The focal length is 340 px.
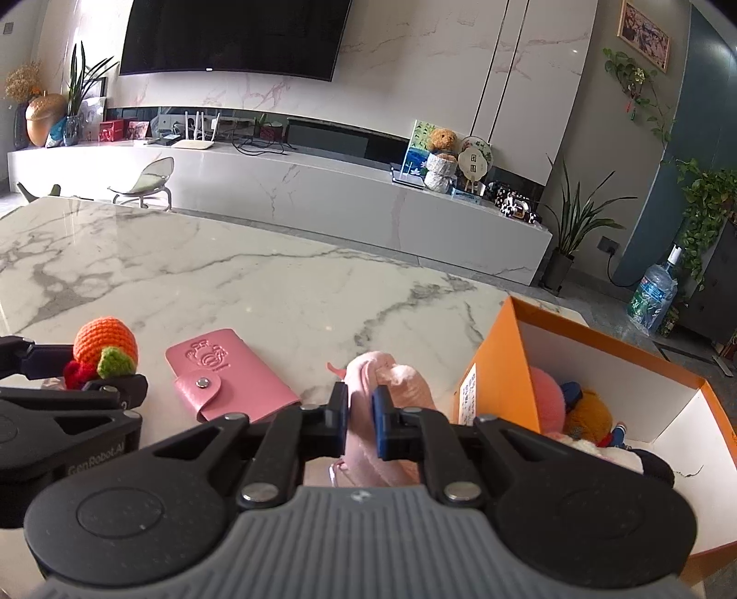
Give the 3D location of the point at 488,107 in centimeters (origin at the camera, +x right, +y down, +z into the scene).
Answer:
(61.4, -98.3, 138.7)

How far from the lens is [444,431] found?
0.08 m

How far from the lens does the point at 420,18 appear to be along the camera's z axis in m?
1.16

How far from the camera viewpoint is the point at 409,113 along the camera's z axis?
1.44m

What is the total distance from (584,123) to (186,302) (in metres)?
1.99

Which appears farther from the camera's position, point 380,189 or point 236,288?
point 380,189

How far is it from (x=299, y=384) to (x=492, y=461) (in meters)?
0.24

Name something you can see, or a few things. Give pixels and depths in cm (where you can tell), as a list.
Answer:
- pink plush toy [392, 383]
- orange box [502, 369]: 21.8 cm
- pink card wallet [226, 373]: 25.1 cm

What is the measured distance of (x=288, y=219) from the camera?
1.50m

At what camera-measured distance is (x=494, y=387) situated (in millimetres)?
221

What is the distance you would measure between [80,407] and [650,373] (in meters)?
0.42

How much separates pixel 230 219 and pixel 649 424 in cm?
162.2

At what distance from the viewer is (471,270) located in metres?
1.60

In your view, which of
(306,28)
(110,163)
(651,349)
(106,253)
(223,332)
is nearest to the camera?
(223,332)

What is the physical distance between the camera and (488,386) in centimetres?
23.6

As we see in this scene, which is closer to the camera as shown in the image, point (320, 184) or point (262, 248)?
point (262, 248)

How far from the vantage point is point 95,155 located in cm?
127.2

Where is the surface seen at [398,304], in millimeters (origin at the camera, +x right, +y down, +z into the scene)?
(45, -8, 431)
